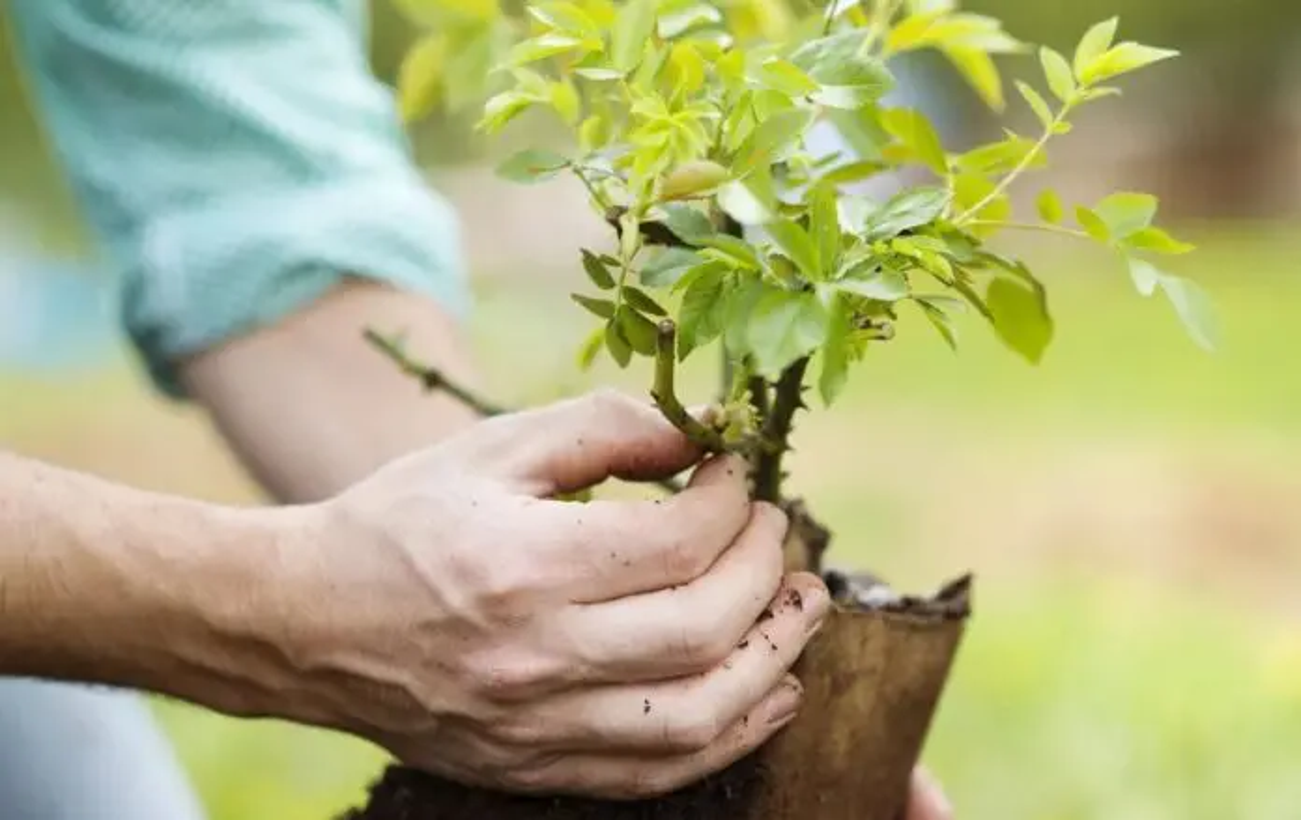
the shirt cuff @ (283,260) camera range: 92 cm
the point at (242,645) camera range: 71 cm
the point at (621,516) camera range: 68 cm
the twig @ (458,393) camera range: 79 cm
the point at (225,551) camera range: 70 cm
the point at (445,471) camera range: 69 cm
